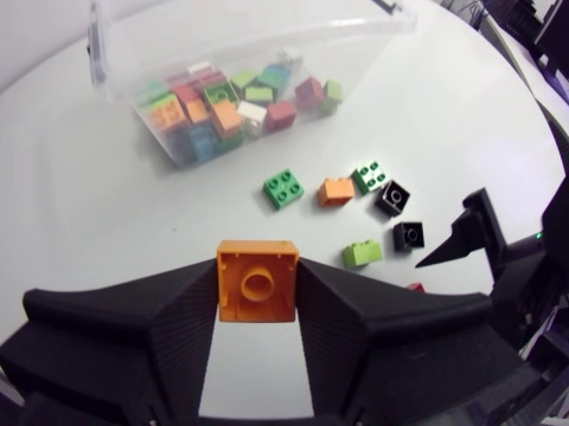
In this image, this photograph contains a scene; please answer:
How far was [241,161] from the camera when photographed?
30.2cm

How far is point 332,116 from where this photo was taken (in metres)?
0.341

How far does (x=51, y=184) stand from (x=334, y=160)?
0.373 meters

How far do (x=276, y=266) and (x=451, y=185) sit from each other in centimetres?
35.5

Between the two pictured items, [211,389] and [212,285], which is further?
[211,389]

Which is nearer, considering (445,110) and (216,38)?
(216,38)

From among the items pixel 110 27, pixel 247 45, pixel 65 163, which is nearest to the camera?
pixel 247 45

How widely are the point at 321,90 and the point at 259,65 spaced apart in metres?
0.111

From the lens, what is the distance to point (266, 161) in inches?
12.07

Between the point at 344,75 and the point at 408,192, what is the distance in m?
0.155

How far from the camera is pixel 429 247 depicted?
308 millimetres

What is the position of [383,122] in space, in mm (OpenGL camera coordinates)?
(145, 127, -353)

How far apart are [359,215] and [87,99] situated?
0.417 meters

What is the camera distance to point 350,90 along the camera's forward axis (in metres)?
0.298

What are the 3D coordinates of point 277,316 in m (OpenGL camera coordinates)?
(-0.002, -0.040, -0.099)

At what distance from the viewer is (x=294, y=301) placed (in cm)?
9.9

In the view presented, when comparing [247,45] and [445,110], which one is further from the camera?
[445,110]

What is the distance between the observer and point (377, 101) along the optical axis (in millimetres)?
365

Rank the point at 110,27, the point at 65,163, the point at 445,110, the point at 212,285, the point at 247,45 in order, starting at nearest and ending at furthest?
the point at 212,285 → the point at 247,45 → the point at 110,27 → the point at 65,163 → the point at 445,110

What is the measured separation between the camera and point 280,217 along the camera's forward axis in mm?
290

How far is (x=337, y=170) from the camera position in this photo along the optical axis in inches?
12.48

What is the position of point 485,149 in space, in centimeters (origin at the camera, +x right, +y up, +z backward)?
(37.3, 10.5, -38.3)

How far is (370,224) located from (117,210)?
0.291 m
